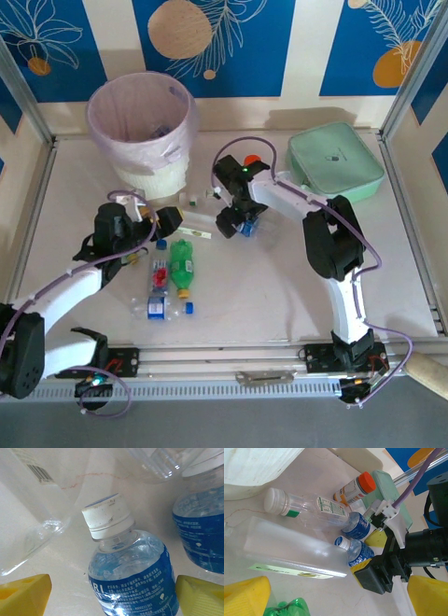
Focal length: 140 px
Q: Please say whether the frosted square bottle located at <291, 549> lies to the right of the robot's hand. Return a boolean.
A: False
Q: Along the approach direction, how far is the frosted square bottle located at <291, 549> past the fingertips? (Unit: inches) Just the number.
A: 3.2
